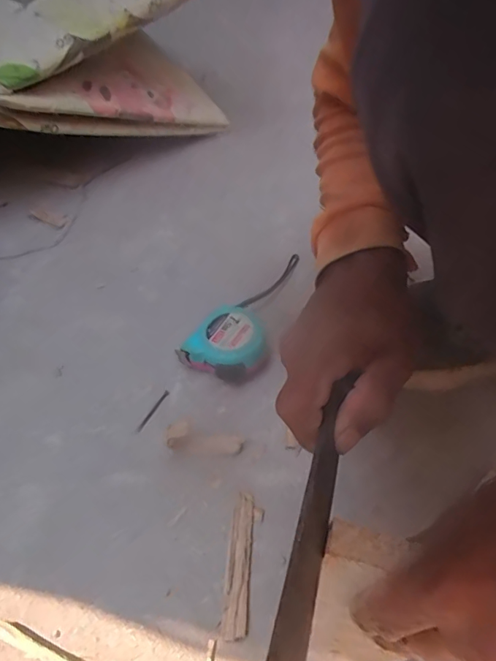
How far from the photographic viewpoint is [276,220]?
0.65 m

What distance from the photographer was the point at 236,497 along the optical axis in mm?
418

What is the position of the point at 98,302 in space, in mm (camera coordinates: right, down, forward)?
(-187, -35, 577)

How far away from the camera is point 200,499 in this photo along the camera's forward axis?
1.381 ft

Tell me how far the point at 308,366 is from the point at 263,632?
24.3 centimetres

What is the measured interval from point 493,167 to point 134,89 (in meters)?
0.65

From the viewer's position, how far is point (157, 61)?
2.513 feet

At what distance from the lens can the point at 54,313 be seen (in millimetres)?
570

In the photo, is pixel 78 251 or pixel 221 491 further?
pixel 78 251

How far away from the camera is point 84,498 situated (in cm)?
42.7

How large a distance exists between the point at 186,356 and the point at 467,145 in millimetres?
349

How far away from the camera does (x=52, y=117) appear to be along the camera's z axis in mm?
634

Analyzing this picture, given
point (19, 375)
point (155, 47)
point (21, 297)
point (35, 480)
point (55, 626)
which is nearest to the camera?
point (55, 626)

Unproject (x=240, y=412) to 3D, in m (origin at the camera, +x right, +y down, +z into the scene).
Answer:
(-0.008, 0.083, 0.473)

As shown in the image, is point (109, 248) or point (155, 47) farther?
point (155, 47)

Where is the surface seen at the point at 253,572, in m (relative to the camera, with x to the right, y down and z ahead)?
(0.004, 0.196, 0.380)

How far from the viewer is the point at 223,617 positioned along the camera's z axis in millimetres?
360

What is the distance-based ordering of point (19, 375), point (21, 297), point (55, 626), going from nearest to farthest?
point (55, 626)
point (19, 375)
point (21, 297)

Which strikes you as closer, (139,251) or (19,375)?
(19,375)

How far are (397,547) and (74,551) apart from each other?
1.010 ft

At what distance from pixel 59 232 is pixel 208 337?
32.7 centimetres

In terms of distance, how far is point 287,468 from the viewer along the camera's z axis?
0.44 meters

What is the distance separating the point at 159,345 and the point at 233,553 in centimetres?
23.9
